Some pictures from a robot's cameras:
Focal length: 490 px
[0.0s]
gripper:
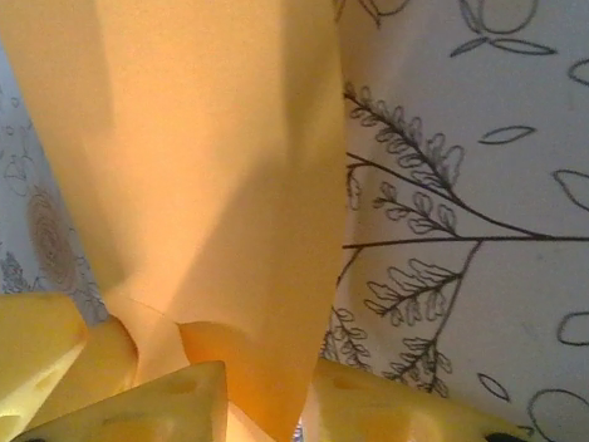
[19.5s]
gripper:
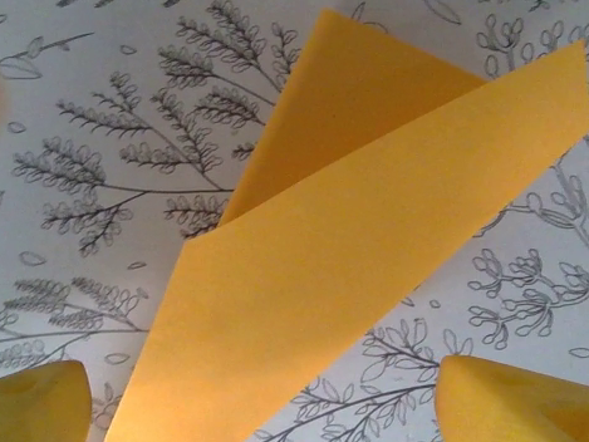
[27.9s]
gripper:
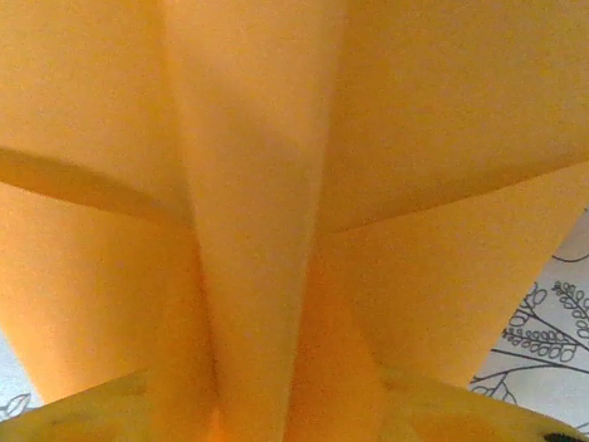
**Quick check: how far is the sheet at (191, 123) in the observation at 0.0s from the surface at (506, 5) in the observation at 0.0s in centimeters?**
6

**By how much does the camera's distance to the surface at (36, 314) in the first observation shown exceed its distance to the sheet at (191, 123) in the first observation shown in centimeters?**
2

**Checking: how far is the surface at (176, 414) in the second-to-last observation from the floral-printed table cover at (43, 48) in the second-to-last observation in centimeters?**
10

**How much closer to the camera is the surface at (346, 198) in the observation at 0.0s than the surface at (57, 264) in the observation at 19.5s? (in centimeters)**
5

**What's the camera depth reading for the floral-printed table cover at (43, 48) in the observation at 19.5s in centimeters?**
13

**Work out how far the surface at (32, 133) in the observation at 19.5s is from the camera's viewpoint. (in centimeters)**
13

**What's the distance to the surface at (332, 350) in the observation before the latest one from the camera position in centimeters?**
11

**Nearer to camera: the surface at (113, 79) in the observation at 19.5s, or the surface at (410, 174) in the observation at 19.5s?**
surface at (410, 174) in the observation at 19.5s

